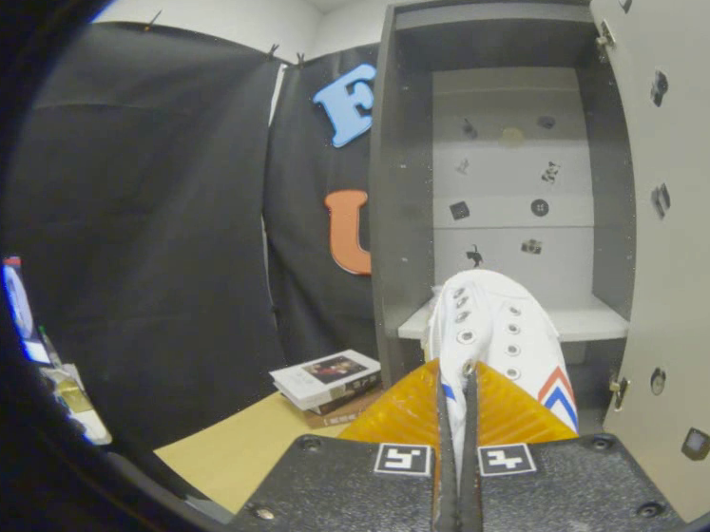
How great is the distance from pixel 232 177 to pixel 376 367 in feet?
2.772

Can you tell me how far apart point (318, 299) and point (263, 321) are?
0.257 metres

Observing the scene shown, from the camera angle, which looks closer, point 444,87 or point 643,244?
point 643,244

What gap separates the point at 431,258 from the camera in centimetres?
61.4

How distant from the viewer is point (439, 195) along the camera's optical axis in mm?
632

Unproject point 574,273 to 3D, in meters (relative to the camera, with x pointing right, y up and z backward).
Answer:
(0.443, -0.026, -0.511)

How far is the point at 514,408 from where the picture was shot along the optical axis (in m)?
0.091

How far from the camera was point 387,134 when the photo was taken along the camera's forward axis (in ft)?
1.326

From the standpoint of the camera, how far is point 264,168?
1080 mm

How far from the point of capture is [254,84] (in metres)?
0.967

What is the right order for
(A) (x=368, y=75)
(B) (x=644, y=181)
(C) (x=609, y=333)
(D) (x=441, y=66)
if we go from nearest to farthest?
(B) (x=644, y=181)
(C) (x=609, y=333)
(D) (x=441, y=66)
(A) (x=368, y=75)

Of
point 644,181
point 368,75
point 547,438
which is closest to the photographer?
point 547,438

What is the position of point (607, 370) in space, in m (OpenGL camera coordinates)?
(0.408, -0.227, -0.363)

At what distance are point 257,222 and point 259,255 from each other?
131 millimetres

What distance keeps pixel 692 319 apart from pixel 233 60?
1.460m

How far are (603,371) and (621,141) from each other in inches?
18.48

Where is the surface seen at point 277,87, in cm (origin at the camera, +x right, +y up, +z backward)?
(-40.6, 82.9, -106.9)

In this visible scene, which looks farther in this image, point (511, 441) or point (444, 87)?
point (444, 87)

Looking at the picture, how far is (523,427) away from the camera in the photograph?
0.258 ft

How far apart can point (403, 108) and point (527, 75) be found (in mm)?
363

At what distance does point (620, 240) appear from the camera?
0.341 m

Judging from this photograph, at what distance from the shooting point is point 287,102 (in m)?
1.052
